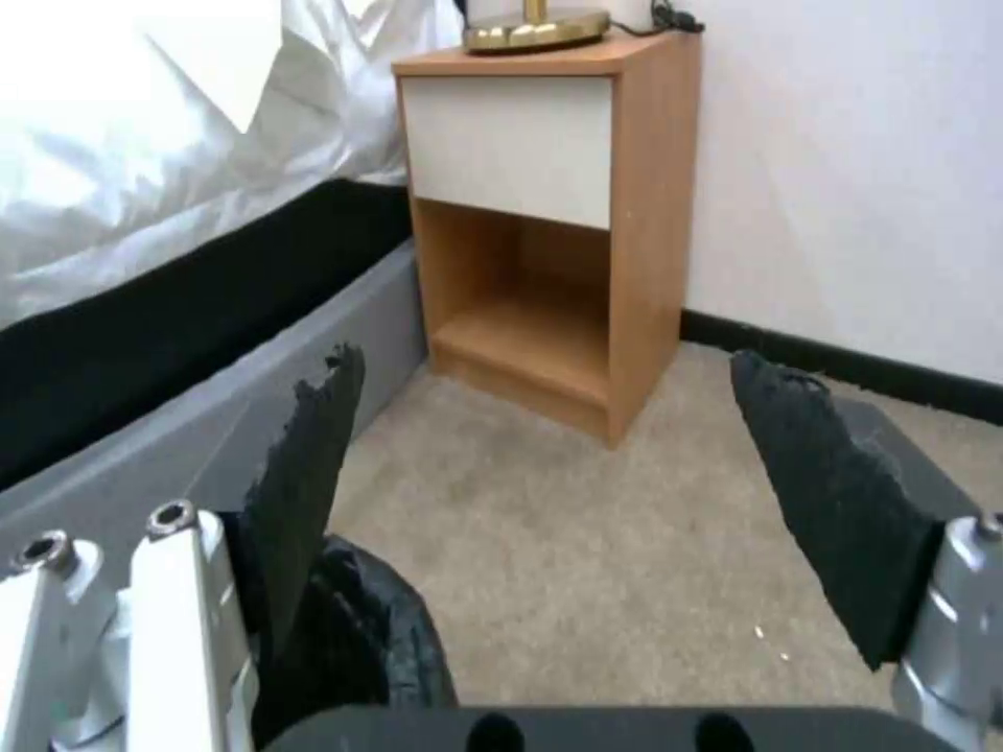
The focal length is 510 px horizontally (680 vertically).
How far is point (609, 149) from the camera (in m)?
0.653
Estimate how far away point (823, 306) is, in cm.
86.5
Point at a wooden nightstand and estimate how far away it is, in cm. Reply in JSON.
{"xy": [552, 158], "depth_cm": 70.1}
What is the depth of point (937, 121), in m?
0.707
